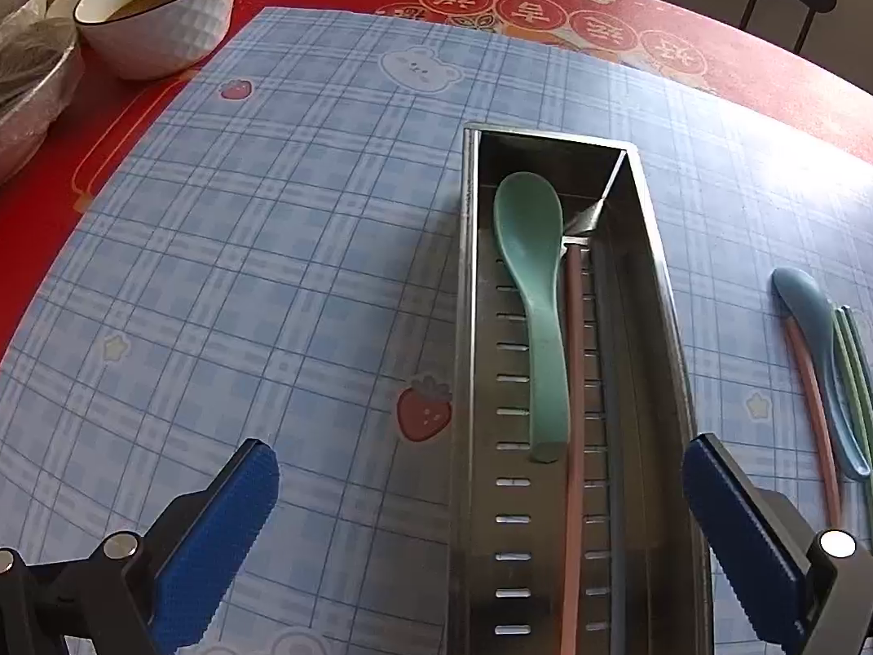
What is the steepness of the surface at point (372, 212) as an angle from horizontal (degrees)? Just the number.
0

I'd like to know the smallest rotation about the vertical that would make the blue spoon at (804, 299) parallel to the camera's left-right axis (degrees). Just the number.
85

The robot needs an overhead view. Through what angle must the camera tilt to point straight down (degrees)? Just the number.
28

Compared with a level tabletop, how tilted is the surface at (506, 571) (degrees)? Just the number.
1

